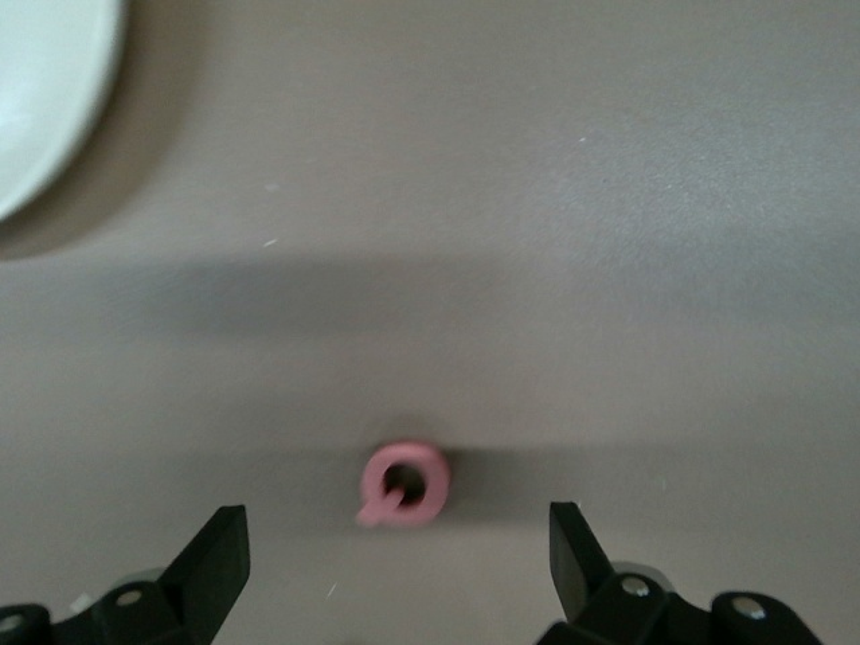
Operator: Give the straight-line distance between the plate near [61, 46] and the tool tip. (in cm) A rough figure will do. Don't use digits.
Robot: twenty centimetres
